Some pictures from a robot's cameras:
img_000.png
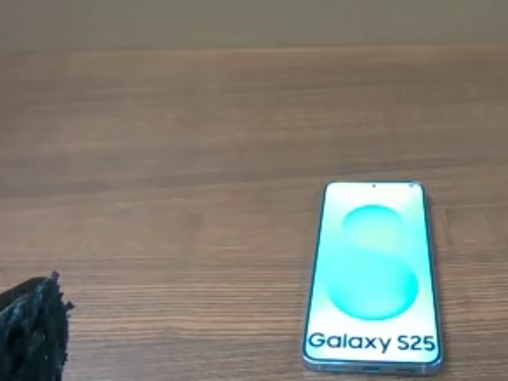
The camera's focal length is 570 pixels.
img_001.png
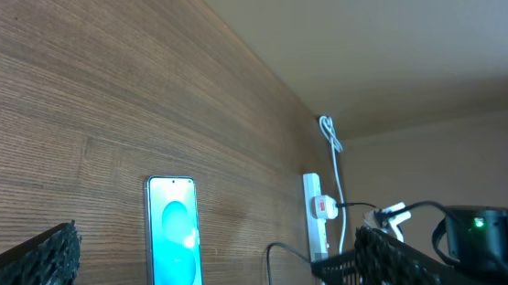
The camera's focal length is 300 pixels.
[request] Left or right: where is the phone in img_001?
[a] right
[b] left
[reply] [b]
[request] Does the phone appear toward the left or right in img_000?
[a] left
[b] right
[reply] [b]
